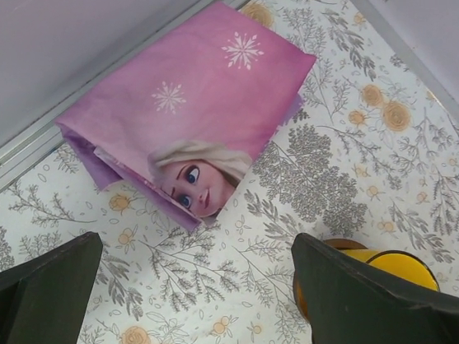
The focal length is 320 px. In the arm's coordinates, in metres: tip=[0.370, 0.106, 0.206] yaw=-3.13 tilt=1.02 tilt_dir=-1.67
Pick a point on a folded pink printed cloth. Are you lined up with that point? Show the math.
Folded pink printed cloth: pixel (194, 114)
Going straight down, the gripper lands at: (166, 242)
Error right in the image: about 0.025 m
Error up in the image: about 0.131 m
Image right, in the arm's axes = (cos(yaw), sin(yaw)) = (cos(-3.13), sin(-3.13)) = (-1.000, -0.012)
Image up, in the arm's axes = (-sin(yaw), cos(yaw)) = (0.012, -1.000)
Move = error right * image right + error up * image up = 0.025 * (-1.000, -0.012) + 0.131 * (0.012, -1.000) = (-0.023, -0.131) m
New position = tip + move = (0.370, 0.106) + (-0.023, -0.131) = (0.347, -0.025) m
Length of the move = sqrt((-0.023)^2 + (-0.131)^2) = 0.133 m
Lined up (within 0.02 m)? 0.133 >= 0.02, so no
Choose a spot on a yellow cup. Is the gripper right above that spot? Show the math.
Yellow cup: pixel (408, 267)
Going straight down, the gripper lands at: (166, 242)
Error right in the image: about 0.207 m
Error up in the image: about -0.022 m
Image right, in the arm's axes = (cos(yaw), sin(yaw)) = (cos(-3.13), sin(-3.13)) = (-1.000, -0.012)
Image up, in the arm's axes = (-sin(yaw), cos(yaw)) = (0.012, -1.000)
Move = error right * image right + error up * image up = 0.207 * (-1.000, -0.012) + (-0.022) * (0.012, -1.000) = (-0.207, 0.020) m
New position = tip + move = (0.370, 0.106) + (-0.207, 0.020) = (0.163, 0.126) m
Length of the move = sqrt((-0.207)^2 + 0.020^2) = 0.208 m
Lined up (within 0.02 m)? 0.208 >= 0.02, so no
